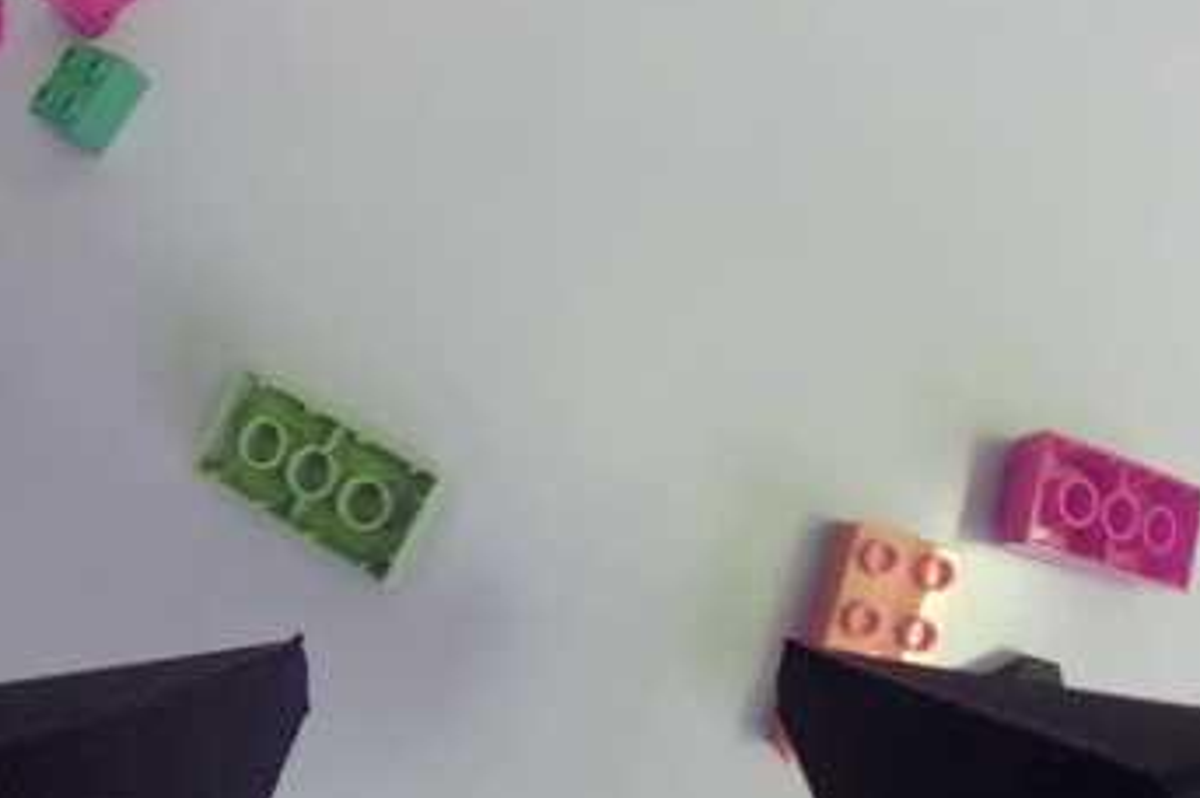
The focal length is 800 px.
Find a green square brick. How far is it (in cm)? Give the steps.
Position in the image: (309, 467)
Edges: (289, 522), (343, 424)
Apparent span = sqrt((343 - 289)^2 + (522 - 424)^2) = 112 px
Physical span: about 2.9 cm
Depth = focal length * physical span / apparent span = 800 * 2.9 / 112 = 20.7 cm
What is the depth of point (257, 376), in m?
0.200
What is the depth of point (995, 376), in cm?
20.4
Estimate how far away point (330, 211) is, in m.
0.222
